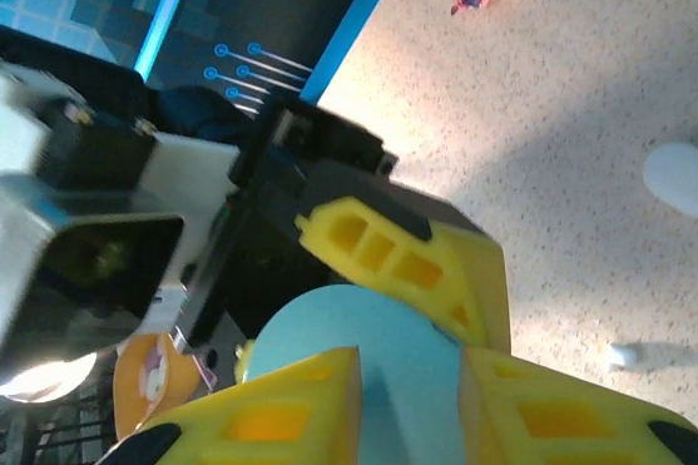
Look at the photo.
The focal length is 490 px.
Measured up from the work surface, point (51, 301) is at 35 centimeters.
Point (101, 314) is 34 centimeters above the work surface.
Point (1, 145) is 37 centimeters above the work surface.
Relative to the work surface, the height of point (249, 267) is 30 centimeters.
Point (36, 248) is 36 centimeters above the work surface.
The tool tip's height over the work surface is 31 centimeters.
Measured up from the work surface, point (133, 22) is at 23 centimeters.
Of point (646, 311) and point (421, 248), point (646, 311) is lower.
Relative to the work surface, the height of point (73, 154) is 36 centimeters.
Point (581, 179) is 0 centimeters above the work surface.
